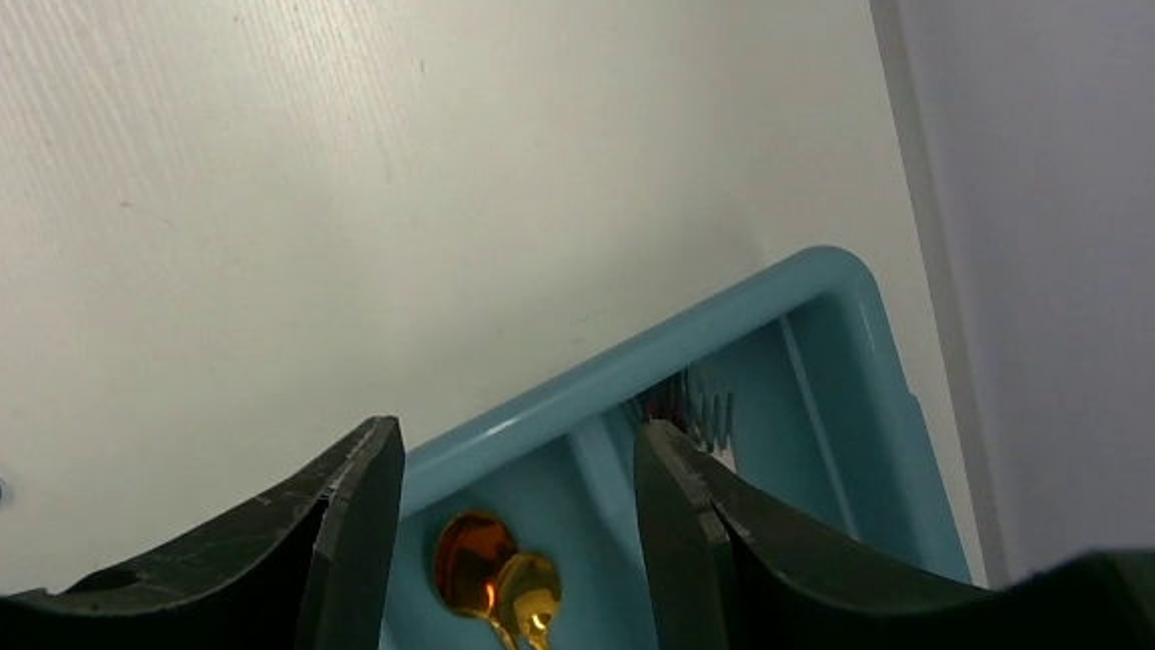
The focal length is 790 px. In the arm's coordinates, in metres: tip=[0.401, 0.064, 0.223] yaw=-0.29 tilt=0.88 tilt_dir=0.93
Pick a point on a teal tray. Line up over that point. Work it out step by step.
Teal tray: pixel (795, 340)
Spot straight below the gripper: (333, 355)
Gap right in the picture ≈ 0.205 m
Gap up in the picture ≈ 0.004 m
Picture right, in the arm's axes = (cos(yaw), sin(yaw)) = (cos(-0.29), sin(-0.29)) = (0.958, -0.286)
Picture up, in the arm's axes = (-sin(yaw), cos(yaw)) = (0.286, 0.958)
Move = gap right * picture right + gap up * picture up = 0.205 * (0.958, -0.286) + 0.004 * (0.286, 0.958) = (0.198, -0.055) m
New position = tip + move = (0.401, 0.064) + (0.198, -0.055) = (0.599, 0.009) m
Distance to move = sqrt(0.198^2 + (-0.055)^2) = 0.205 m
Already lined up (within 0.02 m)? 0.205 >= 0.02, so no
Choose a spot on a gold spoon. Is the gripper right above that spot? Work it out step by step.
Gold spoon: pixel (528, 600)
Spot straight below the gripper: (333, 355)
Gap right in the picture ≈ 0.085 m
Gap up in the picture ≈ -0.118 m
Picture right, in the arm's axes = (cos(yaw), sin(yaw)) = (cos(-0.29), sin(-0.29)) = (0.958, -0.286)
Picture up, in the arm's axes = (-sin(yaw), cos(yaw)) = (0.286, 0.958)
Move = gap right * picture right + gap up * picture up = 0.085 * (0.958, -0.286) + (-0.118) * (0.286, 0.958) = (0.048, -0.137) m
New position = tip + move = (0.401, 0.064) + (0.048, -0.137) = (0.449, -0.073) m
Distance to move = sqrt(0.048^2 + (-0.137)^2) = 0.145 m
Lined up (within 0.02 m)? 0.145 >= 0.02, so no
